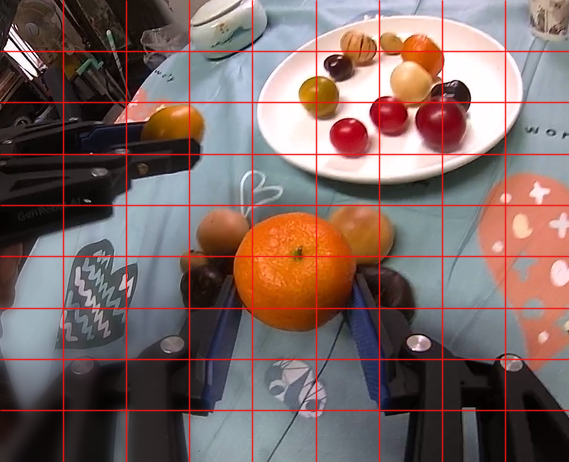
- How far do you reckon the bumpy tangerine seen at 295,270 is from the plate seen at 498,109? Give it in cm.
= 23.1
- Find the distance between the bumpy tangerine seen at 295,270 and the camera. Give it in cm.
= 10.1
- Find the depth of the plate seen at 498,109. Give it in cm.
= 20.5
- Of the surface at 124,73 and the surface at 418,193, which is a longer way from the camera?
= surface at 124,73
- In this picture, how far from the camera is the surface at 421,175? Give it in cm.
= 18.9
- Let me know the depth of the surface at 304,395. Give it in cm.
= 18.5
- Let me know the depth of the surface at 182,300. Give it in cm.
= 25.8
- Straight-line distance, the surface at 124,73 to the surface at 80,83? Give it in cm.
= 157.8
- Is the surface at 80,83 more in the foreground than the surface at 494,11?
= No
